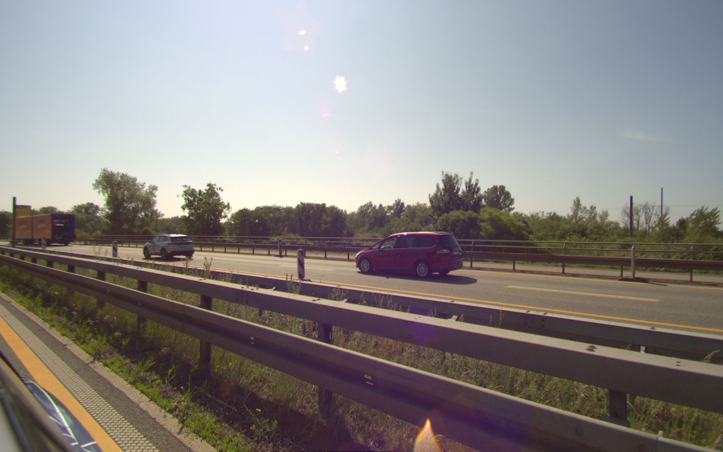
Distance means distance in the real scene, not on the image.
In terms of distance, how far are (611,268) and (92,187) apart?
226 feet

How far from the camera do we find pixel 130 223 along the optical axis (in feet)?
202

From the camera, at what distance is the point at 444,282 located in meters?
13.3

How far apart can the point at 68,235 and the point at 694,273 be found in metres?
59.9

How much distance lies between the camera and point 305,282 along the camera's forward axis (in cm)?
1363

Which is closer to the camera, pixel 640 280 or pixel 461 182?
pixel 640 280

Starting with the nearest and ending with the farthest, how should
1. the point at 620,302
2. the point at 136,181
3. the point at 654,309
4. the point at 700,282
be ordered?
the point at 654,309
the point at 620,302
the point at 700,282
the point at 136,181

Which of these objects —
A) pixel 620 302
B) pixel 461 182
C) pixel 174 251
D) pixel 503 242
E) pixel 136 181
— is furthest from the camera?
pixel 136 181

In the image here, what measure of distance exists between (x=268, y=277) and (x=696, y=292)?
14.4 metres

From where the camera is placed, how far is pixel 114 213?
196 ft

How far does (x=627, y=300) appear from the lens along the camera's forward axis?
9857mm

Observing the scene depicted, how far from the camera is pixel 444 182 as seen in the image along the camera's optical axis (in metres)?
28.0

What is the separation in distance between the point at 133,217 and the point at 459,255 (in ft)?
203

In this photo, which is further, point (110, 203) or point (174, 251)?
point (110, 203)

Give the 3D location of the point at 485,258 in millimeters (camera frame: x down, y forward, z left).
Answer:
(1152, 13050, -4486)

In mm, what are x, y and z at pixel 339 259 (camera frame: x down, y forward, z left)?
(2169, 23995, 1066)

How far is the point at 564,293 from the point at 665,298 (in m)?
2.44

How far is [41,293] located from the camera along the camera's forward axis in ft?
27.9

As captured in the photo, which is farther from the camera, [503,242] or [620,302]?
[503,242]

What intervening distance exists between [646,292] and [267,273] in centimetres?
1402

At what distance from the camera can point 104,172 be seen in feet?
194

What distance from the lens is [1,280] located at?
37.2 feet

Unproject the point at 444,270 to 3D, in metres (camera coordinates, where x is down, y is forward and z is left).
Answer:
(1.61, 13.71, -3.22)
